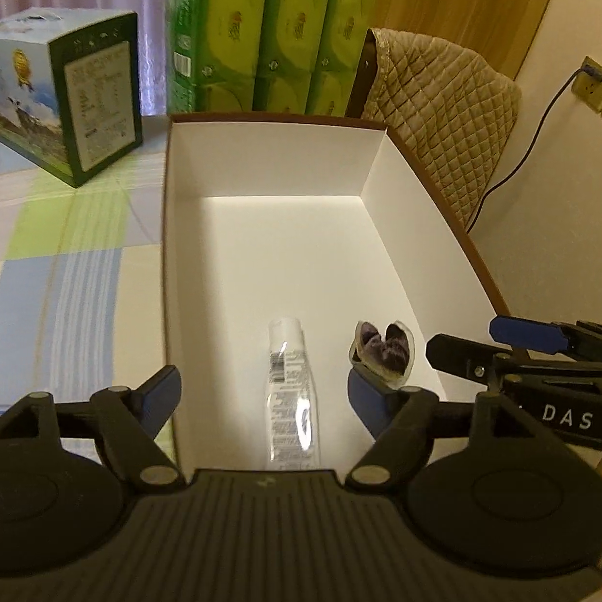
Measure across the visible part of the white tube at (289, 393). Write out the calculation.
Real span ≈ 3.9 cm
Edge pixels: (267, 393), (315, 393)
Span in pixels = 315 − 267 = 48 px
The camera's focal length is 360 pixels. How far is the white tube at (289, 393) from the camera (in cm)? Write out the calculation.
Distance from the camera = focal length × real span / span in pixels = 360 × 3.9 / 48 = 29.2 cm
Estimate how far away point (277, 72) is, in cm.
37.5
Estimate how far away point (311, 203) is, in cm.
44.2
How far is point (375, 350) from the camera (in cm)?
29.0
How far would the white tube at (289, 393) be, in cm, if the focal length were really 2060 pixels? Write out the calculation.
Distance from the camera = focal length × real span / span in pixels = 2060 × 3.9 / 48 = 167.4 cm
